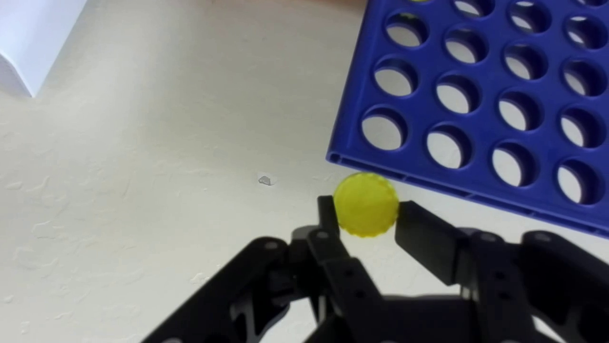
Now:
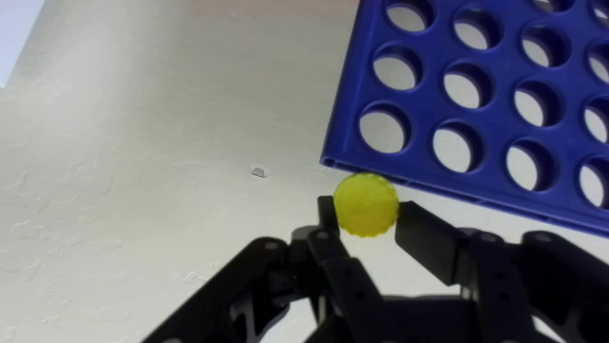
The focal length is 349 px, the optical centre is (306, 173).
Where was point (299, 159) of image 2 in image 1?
[304, 169]
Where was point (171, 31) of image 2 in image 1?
[189, 50]
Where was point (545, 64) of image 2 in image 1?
[526, 77]
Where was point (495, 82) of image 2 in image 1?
[481, 91]
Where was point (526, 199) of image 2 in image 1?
[511, 193]
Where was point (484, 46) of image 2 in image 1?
[472, 61]
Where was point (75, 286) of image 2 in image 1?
[89, 284]
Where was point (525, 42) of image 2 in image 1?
[508, 58]
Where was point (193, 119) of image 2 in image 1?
[206, 130]
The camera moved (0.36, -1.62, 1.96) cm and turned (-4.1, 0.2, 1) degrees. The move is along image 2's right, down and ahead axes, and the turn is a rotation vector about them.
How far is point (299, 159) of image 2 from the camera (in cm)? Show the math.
In image 1: (304, 169)
Lens distortion: small
With the camera's turn undone = (304, 169) rotated by (4.1, -0.2, -1) degrees = (302, 144)
Shift in y = 144 - 159 = -15 px
Pixels from centre = 144 - 173 = -29 px
Depth = (focal length * move down - pixels from centre * move ahead) / shift = (349 * (-1.62) - (-29) * 1.96) / (-15) = (-565.38 - (-56.84)) / (-15) = -508.54 / (-15) = 33.9 cm
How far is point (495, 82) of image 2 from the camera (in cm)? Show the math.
In image 1: (481, 91)
Lens distortion: small
With the camera's turn undone = (481, 91) rotated by (4.1, -0.2, -1) degrees = (481, 61)
Shift in y = 61 - 82 = -21 px
Pixels from centre = 61 - 173 = -112 px
Depth = (focal length * move down - pixels from centre * move ahead) / shift = (349 * (-1.62) - (-112) * 1.96) / (-21) = (-565.38 - (-219.52)) / (-21) = -345.86 / (-21) = 16.5 cm
